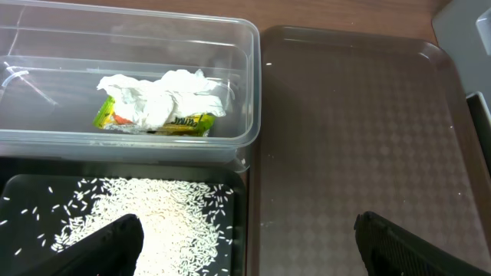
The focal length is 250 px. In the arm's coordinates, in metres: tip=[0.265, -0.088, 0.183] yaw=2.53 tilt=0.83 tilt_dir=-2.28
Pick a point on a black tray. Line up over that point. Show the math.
Black tray: pixel (28, 175)
Where the gripper would land: (225, 231)
Gap right in the picture ≈ -0.218 m
Gap up in the picture ≈ 0.053 m
Picture right, in the arm's axes = (cos(yaw), sin(yaw)) = (cos(2.53), sin(2.53)) = (-0.819, 0.574)
Picture up, in the arm's axes = (-sin(yaw), cos(yaw)) = (-0.574, -0.819)
Move = gap right × picture right + gap up × picture up = -0.218 × (-0.819, 0.574) + 0.053 × (-0.574, -0.819) = (0.148, -0.169) m
New position = tip + move = (0.265, -0.088) + (0.148, -0.169) = (0.413, -0.257) m
Distance to move = √(0.148² + (-0.169)²) = 0.225 m
Lined up already (within 0.02 m)? 0.225 ≥ 0.02, so no
